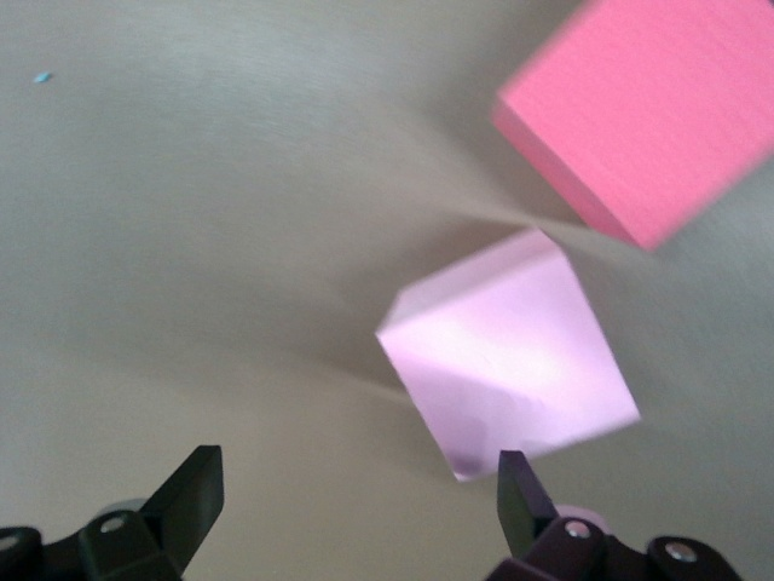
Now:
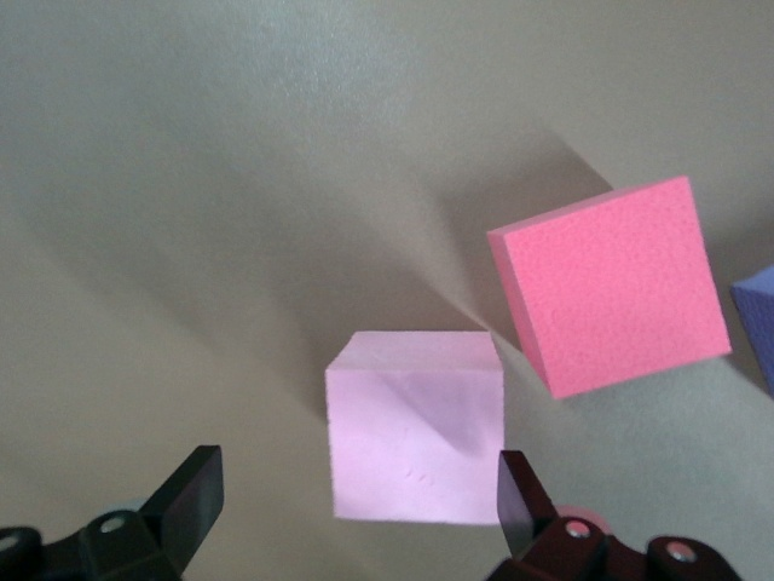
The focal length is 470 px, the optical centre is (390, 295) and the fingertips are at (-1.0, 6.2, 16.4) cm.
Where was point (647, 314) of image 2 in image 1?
[712, 98]
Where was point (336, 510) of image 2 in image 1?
[457, 473]
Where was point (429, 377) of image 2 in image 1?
[487, 296]
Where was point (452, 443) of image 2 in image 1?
[543, 354]
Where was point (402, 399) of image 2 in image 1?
[469, 331]
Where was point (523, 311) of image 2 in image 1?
[564, 173]
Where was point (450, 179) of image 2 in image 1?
[427, 87]
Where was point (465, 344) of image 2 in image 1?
[517, 247]
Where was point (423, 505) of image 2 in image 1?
[544, 431]
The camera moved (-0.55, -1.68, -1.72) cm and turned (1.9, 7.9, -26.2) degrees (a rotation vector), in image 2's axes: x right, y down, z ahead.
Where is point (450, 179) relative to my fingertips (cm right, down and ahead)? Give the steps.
Match in image 1: (427, 87)
Lens distortion: small
Without the rotation = (427, 87) rotated by (-1.9, -7.9, 26.2) degrees = (446, 130)
Disparity in y = 130 - 179 = -49 px
Pixels from centre = 130 - 295 = -165 px
Depth = (focal length * move down - pixels from centre * move ahead) / disparity = (470 * (-1.68) - (-165) * (-1.72)) / (-49) = (-789.6 - 283.8) / (-49) = -1073.4 / (-49) = 21.9 cm
Right of the camera = (x - centre x) * depth / focal length = (450 - 390) * 21.9 / 470 = 2.8 cm
Down from the camera = (y - centre y) * depth / focal length = (179 - 295) * 21.9 / 470 = -5.4 cm
From the fingertips = (right, down, depth) - fingertips = (2.8, -5.4, 21.9) - (-1.0, 6.2, 16.4) = (3.8, -11.6, 5.5) cm
Is that point where the fingertips would close? no
